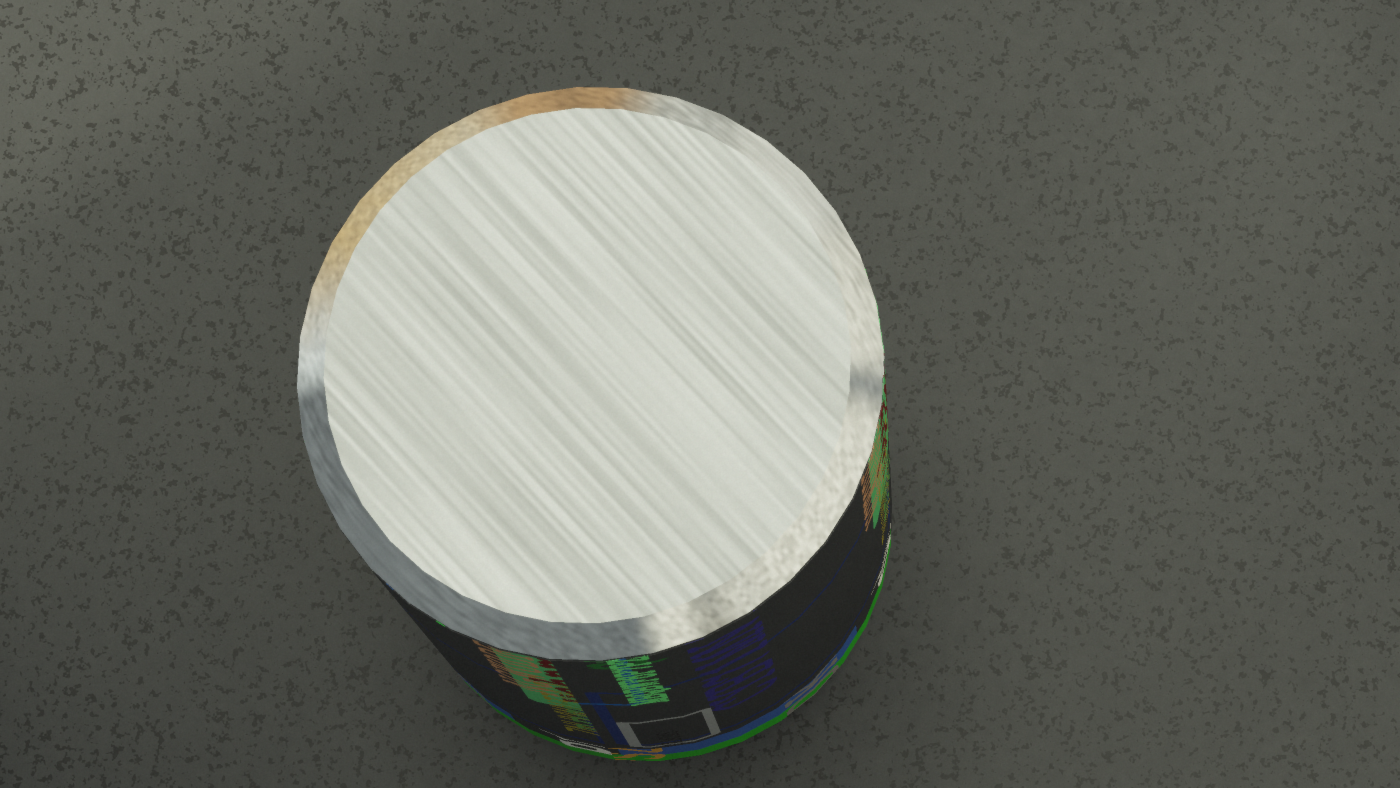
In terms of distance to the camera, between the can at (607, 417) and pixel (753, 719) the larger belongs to pixel (753, 719).
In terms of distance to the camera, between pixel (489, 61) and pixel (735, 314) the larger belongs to pixel (489, 61).
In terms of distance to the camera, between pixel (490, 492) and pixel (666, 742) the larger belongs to pixel (666, 742).
